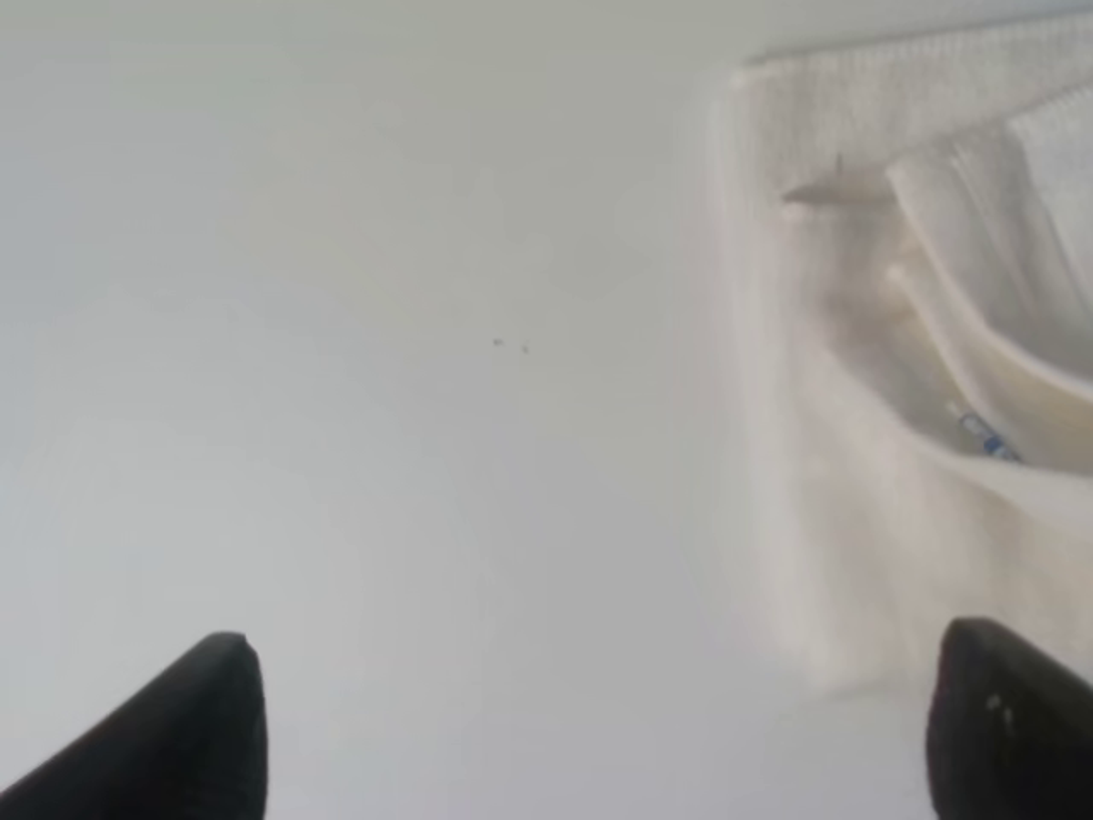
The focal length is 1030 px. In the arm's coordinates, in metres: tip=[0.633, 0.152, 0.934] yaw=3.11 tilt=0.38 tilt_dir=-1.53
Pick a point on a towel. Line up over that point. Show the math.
Towel: pixel (921, 392)
Spot straight below the gripper: (582, 502)
Gap right in the image ≈ 0.094 m
Gap up in the image ≈ 0.032 m
Image right, in the arm's axes = (cos(yaw), sin(yaw)) = (cos(3.11), sin(3.11)) = (-1.000, 0.032)
Image up, in the arm's axes = (-sin(yaw), cos(yaw)) = (-0.032, -1.000)
Move = gap right * image right + gap up * image up = 0.094 * (-1.000, 0.032) + 0.032 * (-0.032, -1.000) = (-0.095, -0.029) m
Target = tip + move = (0.633, 0.152) + (-0.095, -0.029) = (0.538, 0.123) m
Distance to move = sqrt((-0.095)^2 + (-0.029)^2) = 0.099 m
Lined up to begin with (within 0.02 m)? 0.099 >= 0.02, so no
